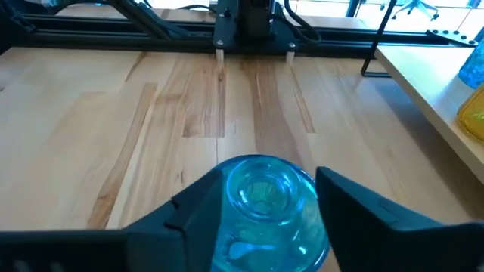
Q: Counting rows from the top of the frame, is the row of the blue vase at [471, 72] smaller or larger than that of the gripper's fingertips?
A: The row number is smaller for the blue vase at [471, 72].
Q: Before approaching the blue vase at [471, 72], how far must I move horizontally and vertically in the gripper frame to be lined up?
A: It's 23.8 centimeters right and 2.7 centimeters up in the gripper's frame.
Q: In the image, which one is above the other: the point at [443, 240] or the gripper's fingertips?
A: In the image, the gripper's fingertips are above the point at [443, 240].
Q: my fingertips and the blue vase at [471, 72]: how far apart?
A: Distance is 30.0 centimeters.
